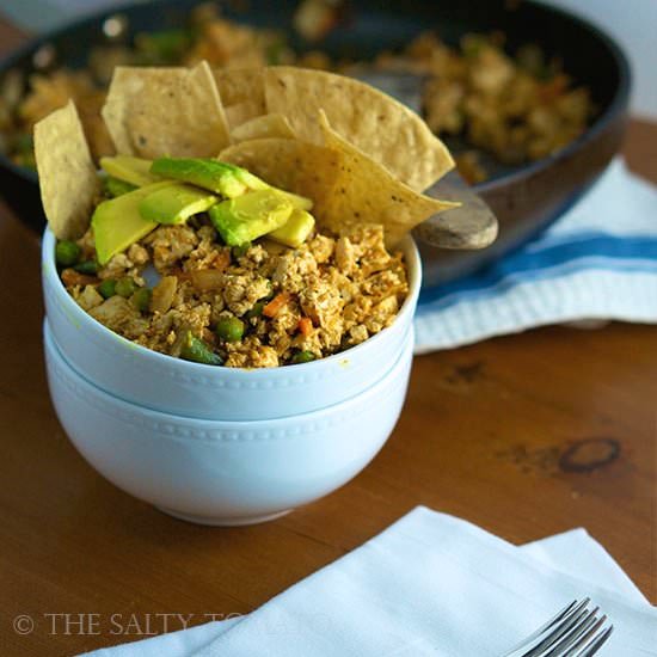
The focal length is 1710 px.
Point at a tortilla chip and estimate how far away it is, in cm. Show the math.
Pixel: (336, 183)
Edges: (233, 145), (453, 207)
Size in pixels = sqrt((453 - 233)^2 + (207 - 145)^2) = 229 px
Physical size ≈ 8.3 cm
Distance from the camera = focal length * physical size / size in pixels = 1710 * 8.3 / 229 = 62.0 cm
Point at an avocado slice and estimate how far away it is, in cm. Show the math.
Pixel: (209, 175)
Edges: (153, 163), (268, 186)
Size in pixels = sqrt((268 - 153)^2 + (186 - 163)^2) = 117 px
Physical size ≈ 4.1 cm
Distance from the camera = focal length * physical size / size in pixels = 1710 * 4.1 / 117 = 59.9 cm
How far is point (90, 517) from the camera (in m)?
0.631
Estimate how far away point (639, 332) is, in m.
0.761
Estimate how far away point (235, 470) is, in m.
0.575
